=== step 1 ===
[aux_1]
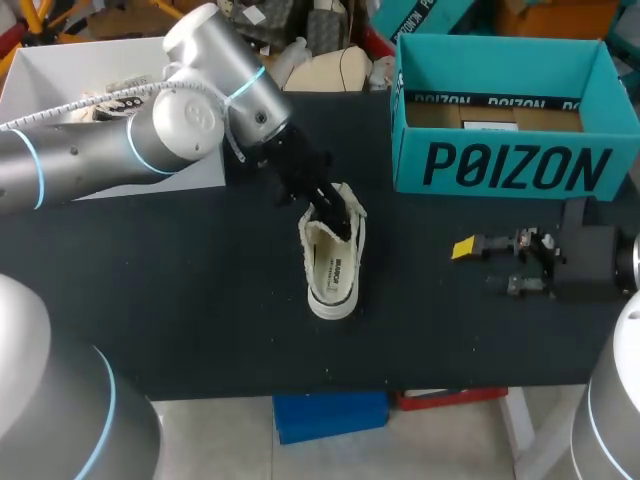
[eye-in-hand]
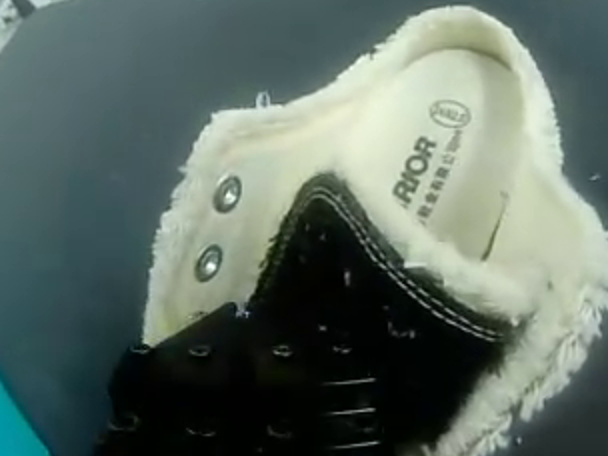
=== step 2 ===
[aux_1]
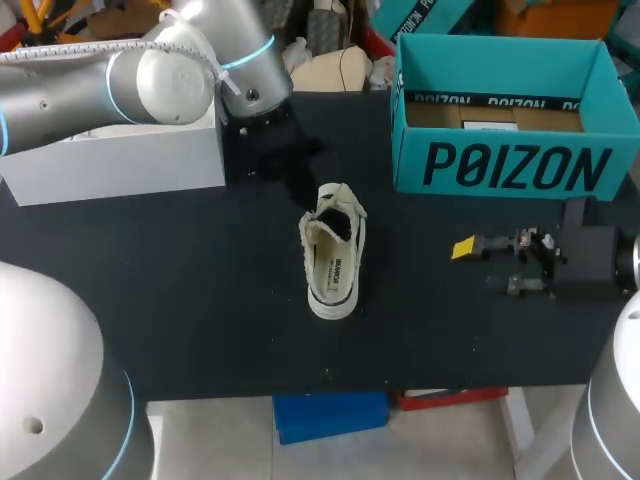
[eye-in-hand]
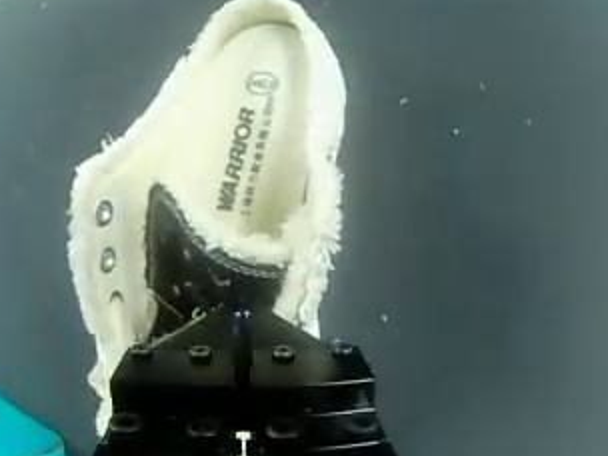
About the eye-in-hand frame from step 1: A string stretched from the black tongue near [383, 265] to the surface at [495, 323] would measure 1.4 inches.
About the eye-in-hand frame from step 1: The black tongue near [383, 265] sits 4.3 inches from the camera.
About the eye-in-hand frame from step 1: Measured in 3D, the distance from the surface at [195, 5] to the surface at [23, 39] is 12.1 inches.
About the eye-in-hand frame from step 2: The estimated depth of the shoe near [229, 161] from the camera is 5.8 inches.
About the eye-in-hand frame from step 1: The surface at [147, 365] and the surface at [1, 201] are 12.0 inches apart.
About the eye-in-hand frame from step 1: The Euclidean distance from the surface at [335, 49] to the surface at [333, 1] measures 1.9 inches.
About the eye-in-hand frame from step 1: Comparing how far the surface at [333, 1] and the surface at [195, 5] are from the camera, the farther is the surface at [195, 5].
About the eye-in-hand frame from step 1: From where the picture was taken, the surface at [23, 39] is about 16.6 inches away.
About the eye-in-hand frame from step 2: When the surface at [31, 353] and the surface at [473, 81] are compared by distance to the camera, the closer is the surface at [473, 81].
